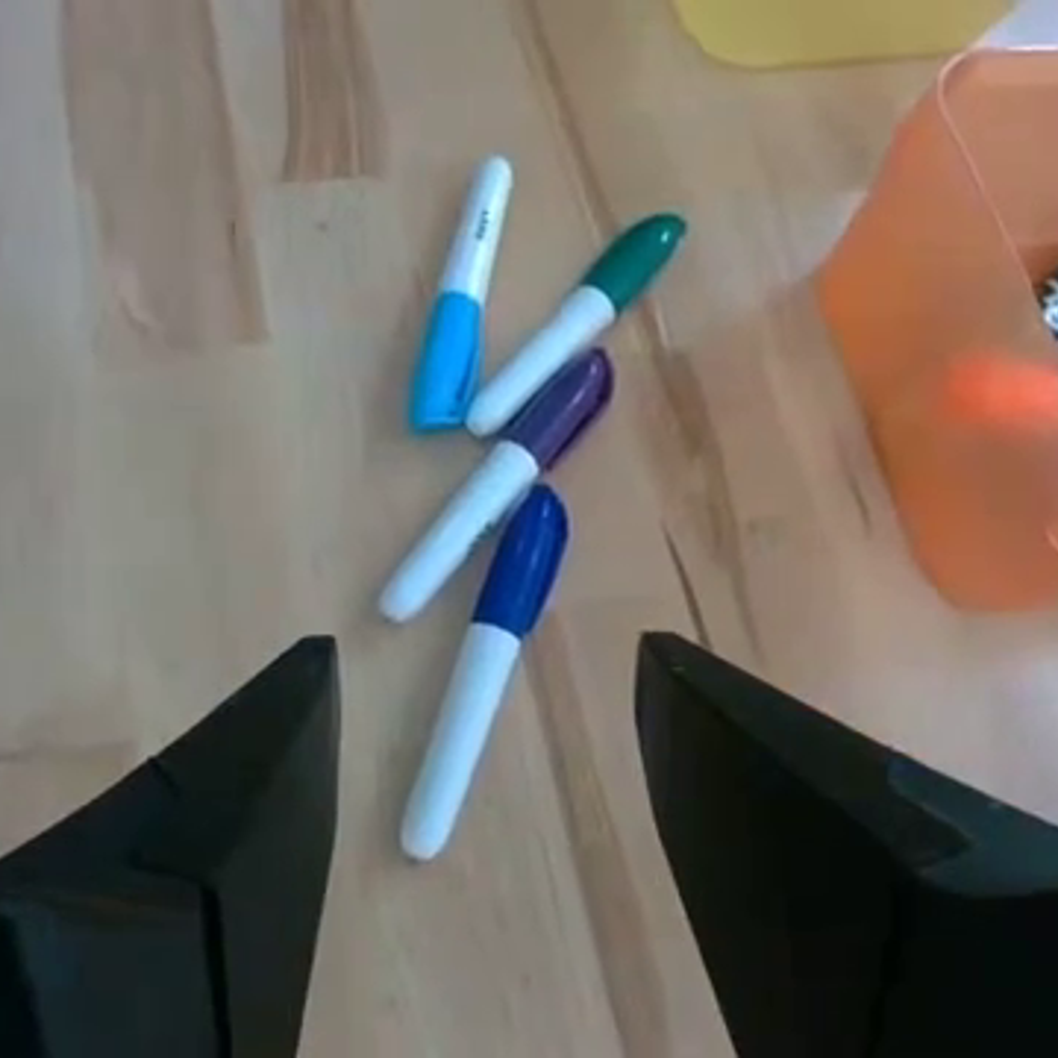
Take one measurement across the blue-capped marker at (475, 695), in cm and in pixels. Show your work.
Actual size ~ 8.7 cm
Edges: (415, 856), (554, 490)
Size in the image = sqrt((554 - 415)**2 + (856 - 490)**2) = 392 px
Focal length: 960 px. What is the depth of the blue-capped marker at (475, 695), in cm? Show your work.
Distance from the camera = focal length * actual size / size in the image = 960 * 8.7 / 392 = 21.3 cm
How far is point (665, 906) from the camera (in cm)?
20.5
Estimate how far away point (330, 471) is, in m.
0.230
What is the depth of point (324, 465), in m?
0.231
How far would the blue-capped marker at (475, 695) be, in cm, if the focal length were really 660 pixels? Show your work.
Distance from the camera = focal length * actual size / size in the image = 660 * 8.7 / 392 = 14.6 cm
